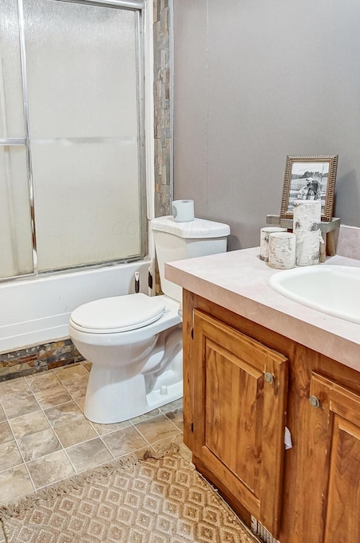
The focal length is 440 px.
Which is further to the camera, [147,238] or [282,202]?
[147,238]

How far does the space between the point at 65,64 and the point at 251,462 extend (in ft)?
7.02

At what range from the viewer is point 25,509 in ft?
5.13

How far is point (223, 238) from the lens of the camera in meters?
2.03

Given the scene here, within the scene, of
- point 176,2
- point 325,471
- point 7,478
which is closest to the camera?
point 325,471

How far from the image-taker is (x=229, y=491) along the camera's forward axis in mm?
1539

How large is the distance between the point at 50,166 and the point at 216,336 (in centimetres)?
156

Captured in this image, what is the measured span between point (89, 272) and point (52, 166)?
659 millimetres

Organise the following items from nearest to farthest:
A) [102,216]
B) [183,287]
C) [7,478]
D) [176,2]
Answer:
[183,287], [7,478], [176,2], [102,216]

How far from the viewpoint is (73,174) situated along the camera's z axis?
97.4 inches

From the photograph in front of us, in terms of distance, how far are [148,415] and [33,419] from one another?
53 centimetres

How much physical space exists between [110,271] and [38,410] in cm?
88

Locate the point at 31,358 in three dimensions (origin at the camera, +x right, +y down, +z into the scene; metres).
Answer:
(-0.83, 0.48, 2.47)

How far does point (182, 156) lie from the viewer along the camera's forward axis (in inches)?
90.9

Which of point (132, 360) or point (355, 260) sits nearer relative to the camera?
point (355, 260)

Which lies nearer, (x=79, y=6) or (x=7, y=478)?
(x=7, y=478)

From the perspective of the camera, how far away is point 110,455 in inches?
72.0

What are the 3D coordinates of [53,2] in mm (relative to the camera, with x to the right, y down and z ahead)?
(-677, -1444, 2187)

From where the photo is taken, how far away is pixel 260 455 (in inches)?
49.2

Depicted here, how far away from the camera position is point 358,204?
1452mm

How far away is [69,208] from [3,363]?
93 centimetres

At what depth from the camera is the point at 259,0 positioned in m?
1.67

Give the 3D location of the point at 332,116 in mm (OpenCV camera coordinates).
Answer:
(527, -538, 1489)
